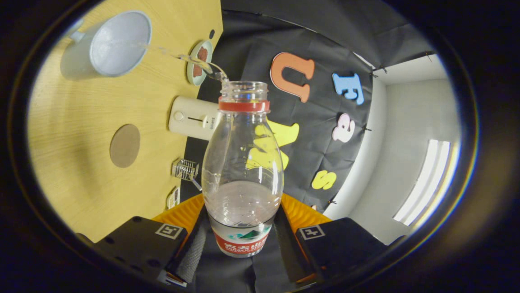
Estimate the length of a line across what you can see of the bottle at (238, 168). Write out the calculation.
Actual size ≈ 5.5 cm
Endpoints: (202, 170), (282, 167)
Size in pixels = √((282 − 202)² + (170 − 167)²) = 80 px
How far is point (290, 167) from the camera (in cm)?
95.8
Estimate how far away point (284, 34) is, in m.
0.69
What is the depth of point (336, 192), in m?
1.16
